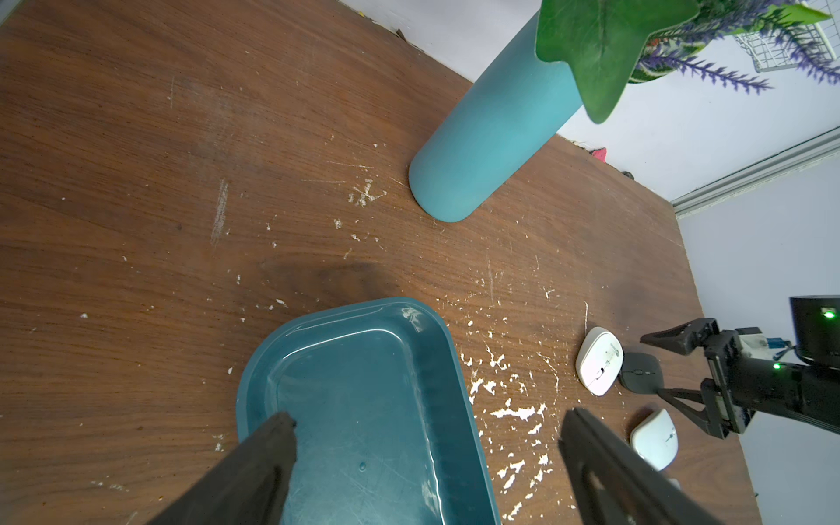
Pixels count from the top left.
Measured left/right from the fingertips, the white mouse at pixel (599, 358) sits 24.6 centimetres right.
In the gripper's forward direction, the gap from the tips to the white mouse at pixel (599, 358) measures 24.5 centimetres.
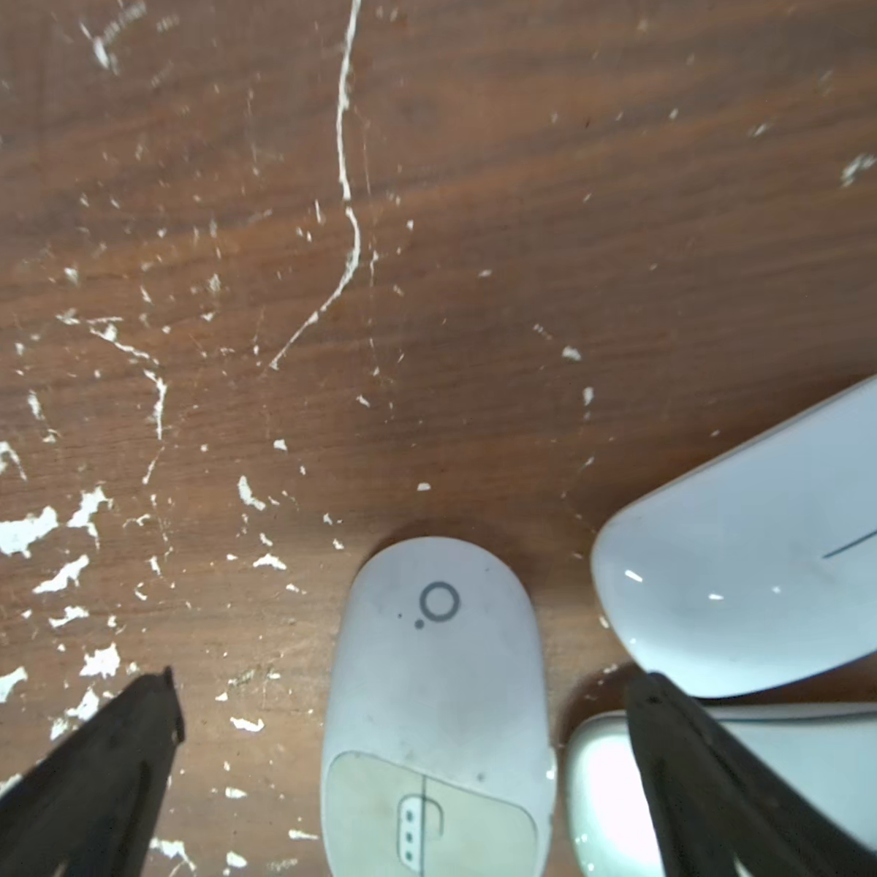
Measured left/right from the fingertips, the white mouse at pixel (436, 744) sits 1.0 centimetres right.
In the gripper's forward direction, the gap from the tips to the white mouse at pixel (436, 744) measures 1.2 centimetres.
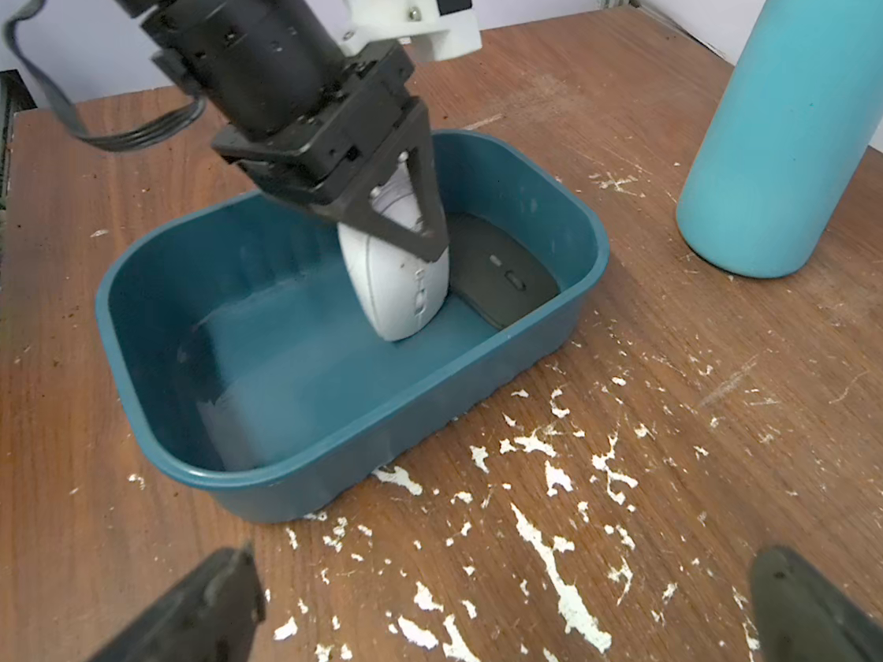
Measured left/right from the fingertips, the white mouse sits 5.2 centimetres left.
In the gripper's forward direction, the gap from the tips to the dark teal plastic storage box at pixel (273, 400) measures 16.5 centimetres.
